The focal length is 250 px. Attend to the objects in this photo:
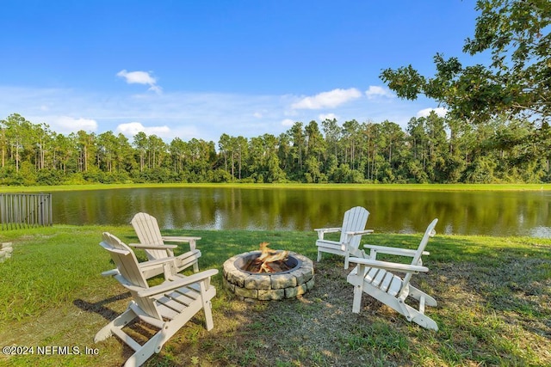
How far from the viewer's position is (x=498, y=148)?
4.33 metres

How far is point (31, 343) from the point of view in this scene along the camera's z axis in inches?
91.6

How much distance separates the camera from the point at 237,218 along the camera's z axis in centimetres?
1429

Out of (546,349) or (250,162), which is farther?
(250,162)

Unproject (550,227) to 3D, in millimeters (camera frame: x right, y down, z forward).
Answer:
(12691, 2026, 11586)

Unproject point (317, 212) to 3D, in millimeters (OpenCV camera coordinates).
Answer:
(2638, 1850, 15867)

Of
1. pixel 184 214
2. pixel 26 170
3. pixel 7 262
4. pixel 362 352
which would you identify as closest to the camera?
pixel 362 352

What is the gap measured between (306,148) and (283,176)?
813 centimetres

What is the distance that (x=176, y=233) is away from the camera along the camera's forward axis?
7539 millimetres

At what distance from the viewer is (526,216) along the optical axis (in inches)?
567

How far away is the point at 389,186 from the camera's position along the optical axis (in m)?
36.6

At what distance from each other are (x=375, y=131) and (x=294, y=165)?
17137 mm

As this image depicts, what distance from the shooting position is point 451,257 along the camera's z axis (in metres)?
4.51

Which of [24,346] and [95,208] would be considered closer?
[24,346]

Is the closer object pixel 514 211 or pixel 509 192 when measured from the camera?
pixel 514 211

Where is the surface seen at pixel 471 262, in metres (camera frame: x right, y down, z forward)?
(3.31, 1.34, 4.24)

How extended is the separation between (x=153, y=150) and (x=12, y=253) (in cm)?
5288

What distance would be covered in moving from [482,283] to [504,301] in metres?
0.51

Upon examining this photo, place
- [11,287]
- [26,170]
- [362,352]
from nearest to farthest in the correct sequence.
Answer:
[362,352]
[11,287]
[26,170]

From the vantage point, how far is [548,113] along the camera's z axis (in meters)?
3.60

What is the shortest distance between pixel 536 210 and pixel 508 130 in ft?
57.7

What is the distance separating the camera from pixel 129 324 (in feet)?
8.73

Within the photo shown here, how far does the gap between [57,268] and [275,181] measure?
42346mm
